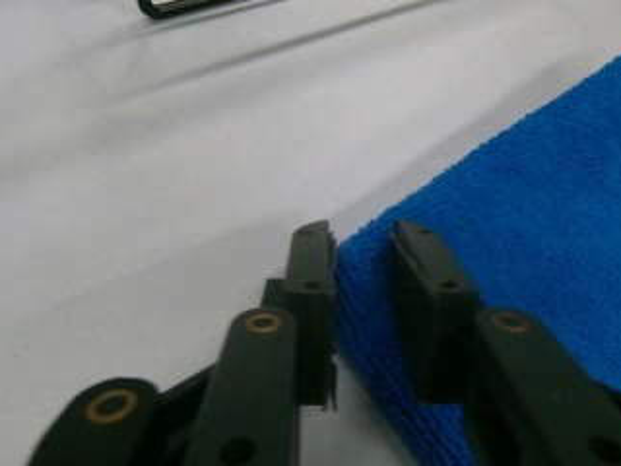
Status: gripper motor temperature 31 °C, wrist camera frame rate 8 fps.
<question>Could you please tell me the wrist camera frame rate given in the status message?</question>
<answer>The wrist camera frame rate is 8 fps.</answer>
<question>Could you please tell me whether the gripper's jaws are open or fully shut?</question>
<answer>The gripper's jaws are open, with a gap between them.</answer>
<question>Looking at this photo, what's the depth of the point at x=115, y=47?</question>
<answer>Roughly 13.2 cm</answer>
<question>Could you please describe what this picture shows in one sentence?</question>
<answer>A black two-fingered gripper is positioned at the corner of a blue cloth lying on a white surface, with part of a dark-edged object visible at the top.</answer>
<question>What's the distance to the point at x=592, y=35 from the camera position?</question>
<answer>Roughly 18.0 cm</answer>
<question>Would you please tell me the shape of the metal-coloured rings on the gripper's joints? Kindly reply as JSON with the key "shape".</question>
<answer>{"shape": "round"}</answer>
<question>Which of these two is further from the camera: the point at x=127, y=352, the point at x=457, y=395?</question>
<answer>The point at x=127, y=352</answer>
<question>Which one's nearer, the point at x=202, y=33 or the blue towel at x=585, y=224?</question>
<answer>The blue towel at x=585, y=224</answer>
